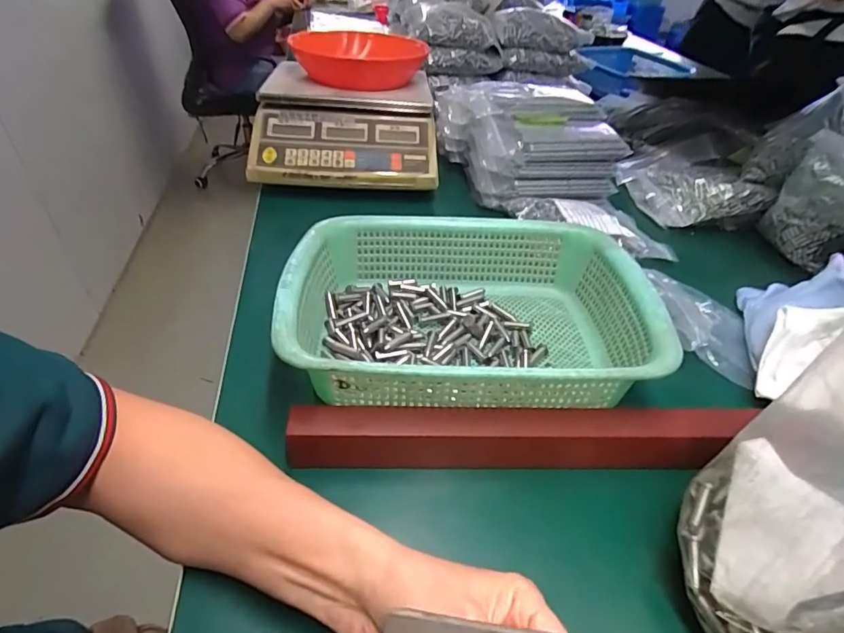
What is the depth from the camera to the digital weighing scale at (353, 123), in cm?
72.2
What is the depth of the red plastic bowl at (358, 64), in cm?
76.7
